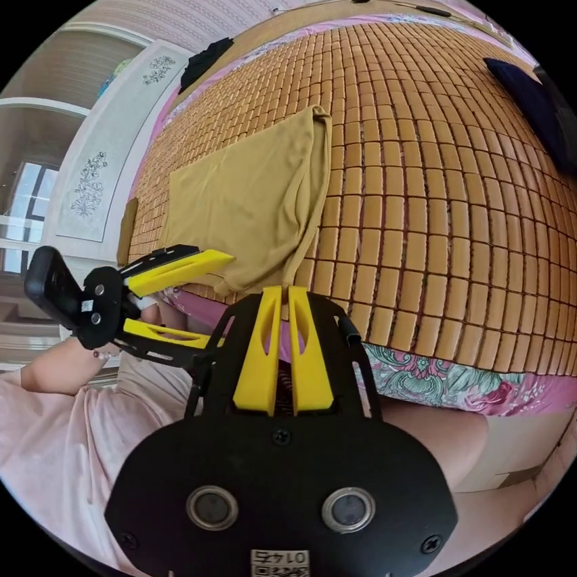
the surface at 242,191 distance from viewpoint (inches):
10.8
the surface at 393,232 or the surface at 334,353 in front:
surface at 334,353
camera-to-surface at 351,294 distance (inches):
7.6
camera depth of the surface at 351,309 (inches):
7.6
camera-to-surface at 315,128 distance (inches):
8.3
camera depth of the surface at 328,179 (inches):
8.1
